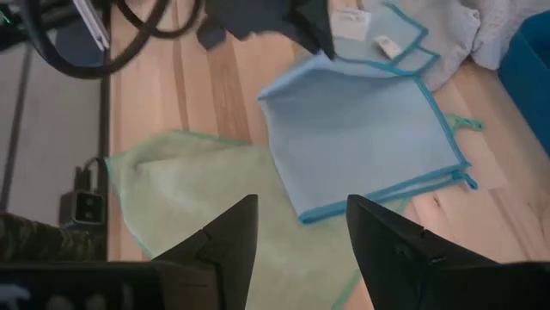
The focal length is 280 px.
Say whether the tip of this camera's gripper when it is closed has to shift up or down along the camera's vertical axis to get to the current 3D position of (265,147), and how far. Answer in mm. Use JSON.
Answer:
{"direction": "up", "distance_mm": 31}

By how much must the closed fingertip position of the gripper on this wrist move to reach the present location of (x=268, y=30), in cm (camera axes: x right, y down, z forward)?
(-1.7, -12.8, 13.2)

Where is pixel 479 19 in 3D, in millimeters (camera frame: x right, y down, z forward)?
(231, -155, 312)

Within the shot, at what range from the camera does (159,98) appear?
1.467ft

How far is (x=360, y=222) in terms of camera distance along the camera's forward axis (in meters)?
0.092

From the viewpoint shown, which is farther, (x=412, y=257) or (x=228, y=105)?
(x=228, y=105)

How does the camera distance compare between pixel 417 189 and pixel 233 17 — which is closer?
pixel 233 17

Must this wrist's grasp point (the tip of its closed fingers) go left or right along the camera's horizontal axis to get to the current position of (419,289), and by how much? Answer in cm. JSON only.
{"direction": "right", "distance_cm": 2.2}

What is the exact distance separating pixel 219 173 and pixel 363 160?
0.613 ft

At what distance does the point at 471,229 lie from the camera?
0.283 m

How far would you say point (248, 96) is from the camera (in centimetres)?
40.5

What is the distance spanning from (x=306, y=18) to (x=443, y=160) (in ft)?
0.699

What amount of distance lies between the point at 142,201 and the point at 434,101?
0.403m

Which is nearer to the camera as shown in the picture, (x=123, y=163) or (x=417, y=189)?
(x=417, y=189)

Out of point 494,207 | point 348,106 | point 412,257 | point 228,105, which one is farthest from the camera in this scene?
point 228,105

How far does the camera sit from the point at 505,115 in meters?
0.309

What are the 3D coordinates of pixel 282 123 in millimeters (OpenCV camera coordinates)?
(9, -45, 375)

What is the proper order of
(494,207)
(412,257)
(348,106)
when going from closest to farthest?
(412,257)
(494,207)
(348,106)

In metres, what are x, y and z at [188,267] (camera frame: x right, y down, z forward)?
(-0.013, 0.017, 0.042)

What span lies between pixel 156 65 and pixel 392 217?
1.602 feet

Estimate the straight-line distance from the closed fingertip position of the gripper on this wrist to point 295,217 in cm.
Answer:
22.9

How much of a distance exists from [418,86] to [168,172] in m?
0.350

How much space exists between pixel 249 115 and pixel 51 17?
511 millimetres

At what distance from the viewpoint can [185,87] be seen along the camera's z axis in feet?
1.449

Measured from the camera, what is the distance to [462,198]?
0.964 feet

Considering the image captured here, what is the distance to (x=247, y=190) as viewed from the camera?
14.10 inches

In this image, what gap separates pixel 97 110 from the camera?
1.557 ft
